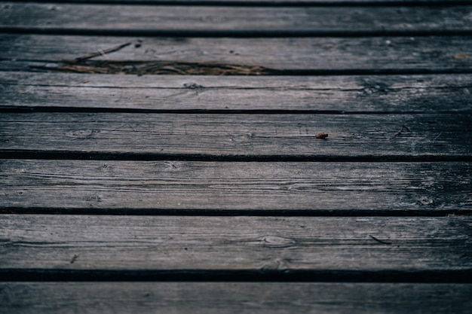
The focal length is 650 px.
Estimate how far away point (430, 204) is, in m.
1.261
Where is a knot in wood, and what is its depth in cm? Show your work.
Position in the image: (277, 241)
Edges: (259, 239), (294, 243)
Span in the image = sqrt((294 - 259)^2 + (243 - 239)^2) = 35 px
Actual span: about 6.5 cm
Distance = focal length * actual span / span in the image = 650 * 6.5 / 35 = 120.7 cm
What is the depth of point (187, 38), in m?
1.641
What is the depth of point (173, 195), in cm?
126.8
